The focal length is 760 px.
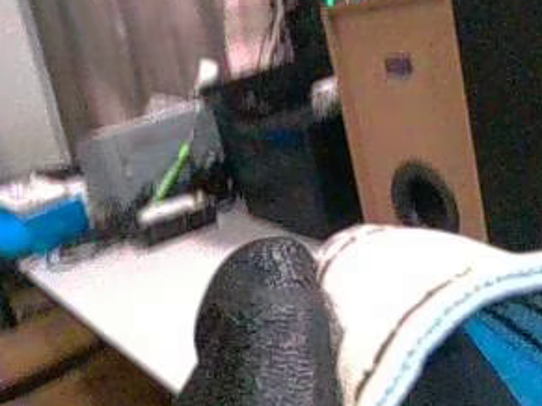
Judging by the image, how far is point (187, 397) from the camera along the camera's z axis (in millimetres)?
68

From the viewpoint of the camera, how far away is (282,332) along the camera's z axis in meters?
0.07

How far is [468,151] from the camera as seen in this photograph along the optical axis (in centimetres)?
86.0

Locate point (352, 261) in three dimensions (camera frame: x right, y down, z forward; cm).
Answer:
(0.9, 0.7, 8.6)

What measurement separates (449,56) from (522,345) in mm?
777

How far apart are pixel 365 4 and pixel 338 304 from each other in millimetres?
892

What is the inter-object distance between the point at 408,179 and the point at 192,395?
914mm

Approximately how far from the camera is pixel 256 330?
0.227 ft

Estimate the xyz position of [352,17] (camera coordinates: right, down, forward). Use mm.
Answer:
(101, -230, 955)

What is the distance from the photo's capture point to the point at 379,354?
0.213 feet

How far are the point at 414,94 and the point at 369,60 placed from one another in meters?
0.08

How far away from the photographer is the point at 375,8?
0.92 metres

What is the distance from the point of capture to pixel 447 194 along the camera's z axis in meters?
0.91

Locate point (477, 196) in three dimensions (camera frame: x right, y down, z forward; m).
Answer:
(0.233, -0.007, 0.866)

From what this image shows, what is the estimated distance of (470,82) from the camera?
0.83 meters

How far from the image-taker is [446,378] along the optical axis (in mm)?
65
